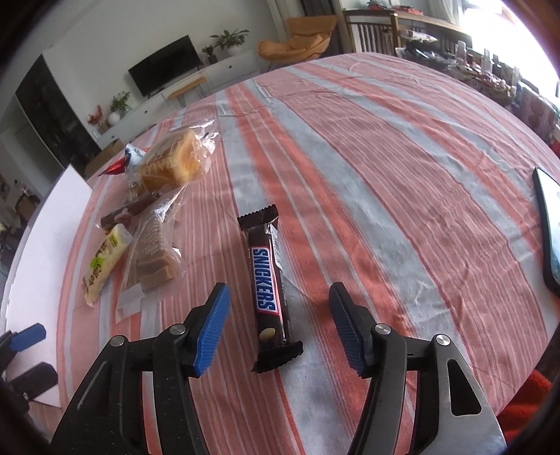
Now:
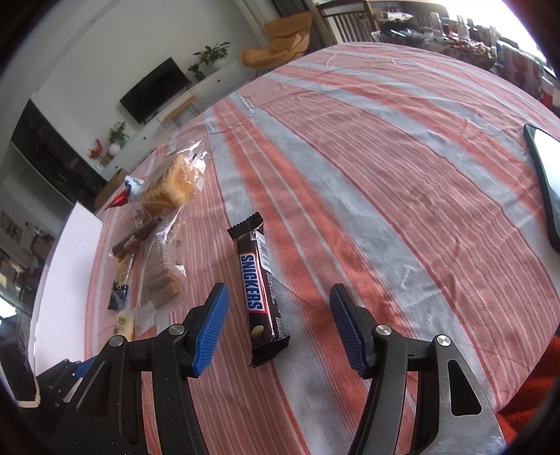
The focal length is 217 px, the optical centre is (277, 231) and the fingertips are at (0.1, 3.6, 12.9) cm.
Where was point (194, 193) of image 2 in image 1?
[201, 173]
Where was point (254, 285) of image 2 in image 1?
[266, 283]
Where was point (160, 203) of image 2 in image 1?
[161, 177]
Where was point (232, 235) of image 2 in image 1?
[241, 224]
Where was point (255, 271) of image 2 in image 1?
[268, 267]
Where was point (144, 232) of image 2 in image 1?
[138, 207]
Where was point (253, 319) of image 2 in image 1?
[263, 320]
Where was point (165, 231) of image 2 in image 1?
[163, 208]
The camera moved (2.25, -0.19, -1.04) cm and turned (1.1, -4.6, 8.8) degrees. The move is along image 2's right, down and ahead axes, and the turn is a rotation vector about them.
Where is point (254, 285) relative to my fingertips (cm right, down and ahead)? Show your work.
Match in image 1: (266, 283)
Lens distortion: small
Corrected for the turn = (266, 283) rotated by (-1.1, 4.6, -8.8) degrees = (292, 287)
Parallax in x = 292 - 254 = 38 px
Pixels from centre = 292 - 277 = 15 px
Depth = (focal length · move right - pixels from centre · move ahead) / parallax = (217 · 2.25 - 15 · (-1.04)) / 38 = (488.25 - (-15.6)) / 38 = 503.85 / 38 = 13.3 cm
Right of the camera = (x - centre x) · depth / focal length = (254 - 277) · 13.3 / 217 = -1.4 cm
Down from the camera = (y - centre y) · depth / focal length = (285 - 231) · 13.3 / 217 = 3.3 cm
From the fingertips = (right, down, depth) - fingertips = (-1.4, 3.3, 13.3) - (0.1, 3.6, 12.9) = (-1.5, -0.3, 0.4) cm
If I closed now, would that point be between the fingertips? yes
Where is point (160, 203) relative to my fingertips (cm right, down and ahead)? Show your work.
Match in image 1: (161, 177)
Lens distortion: noticeable, but triangulation still works here
Corrected for the turn = (161, 177) rotated by (-1.1, 4.6, -8.8) degrees = (177, 200)
Parallax in x = 177 - 160 = 17 px
Pixels from centre = 177 - 277 = -100 px
Depth = (focal length · move right - pixels from centre · move ahead) / parallax = (217 · 2.25 - (-100) · (-1.04)) / 17 = (488.25 - 104) / 17 = 384.25 / 17 = 22.6 cm
Right of the camera ≈ -13.7 cm
Down from the camera ≈ -3.3 cm
From the fingertips = (right, down, depth) - fingertips = (-13.7, -3.3, 22.6) - (0.1, 3.6, 12.9) = (-13.8, -6.9, 9.7) cm
If I closed now, would that point be between the fingertips? no
